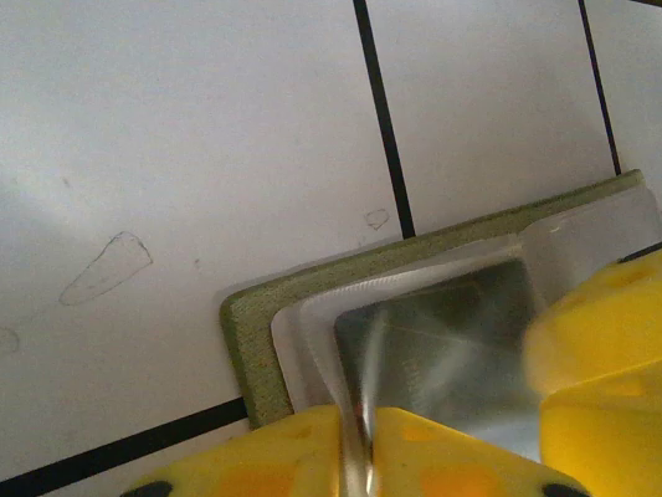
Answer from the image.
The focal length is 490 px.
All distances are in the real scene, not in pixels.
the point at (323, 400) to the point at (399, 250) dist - 1.4 inches
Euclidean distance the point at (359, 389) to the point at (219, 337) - 1.2 inches
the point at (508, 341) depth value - 4.6 inches
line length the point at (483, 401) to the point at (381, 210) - 1.9 inches
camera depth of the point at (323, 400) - 3.7 inches
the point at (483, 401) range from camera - 4.3 inches
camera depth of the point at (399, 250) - 4.3 inches
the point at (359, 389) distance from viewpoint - 3.8 inches
